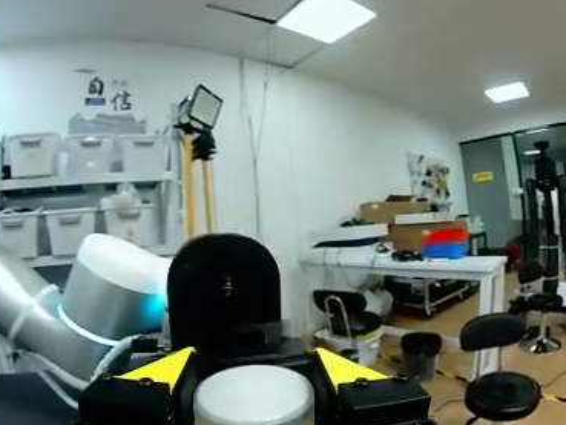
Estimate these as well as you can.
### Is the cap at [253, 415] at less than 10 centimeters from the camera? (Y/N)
Y

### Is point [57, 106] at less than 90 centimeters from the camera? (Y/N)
N

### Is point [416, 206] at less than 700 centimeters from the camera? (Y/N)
Y

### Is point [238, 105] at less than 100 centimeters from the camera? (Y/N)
N

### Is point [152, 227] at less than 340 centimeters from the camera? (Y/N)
Y

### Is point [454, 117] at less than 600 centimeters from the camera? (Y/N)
Y

